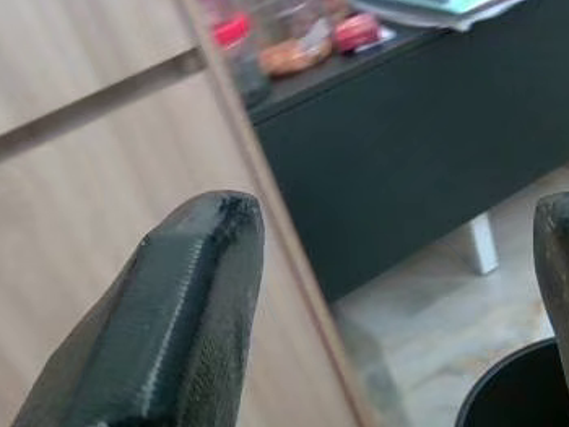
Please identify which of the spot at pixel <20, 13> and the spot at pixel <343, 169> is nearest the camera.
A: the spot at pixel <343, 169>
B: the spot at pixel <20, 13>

B

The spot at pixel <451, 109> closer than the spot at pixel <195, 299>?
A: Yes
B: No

B

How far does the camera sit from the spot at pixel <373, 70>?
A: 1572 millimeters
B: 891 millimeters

B

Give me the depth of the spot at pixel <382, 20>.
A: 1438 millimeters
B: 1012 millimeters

B

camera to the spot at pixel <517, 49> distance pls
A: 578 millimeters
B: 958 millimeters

B

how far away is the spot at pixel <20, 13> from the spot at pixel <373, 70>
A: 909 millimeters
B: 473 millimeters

B

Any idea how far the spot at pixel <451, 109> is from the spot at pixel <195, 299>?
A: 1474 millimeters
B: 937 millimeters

B

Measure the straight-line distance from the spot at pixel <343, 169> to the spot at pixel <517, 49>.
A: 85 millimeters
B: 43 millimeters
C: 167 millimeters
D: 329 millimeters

D

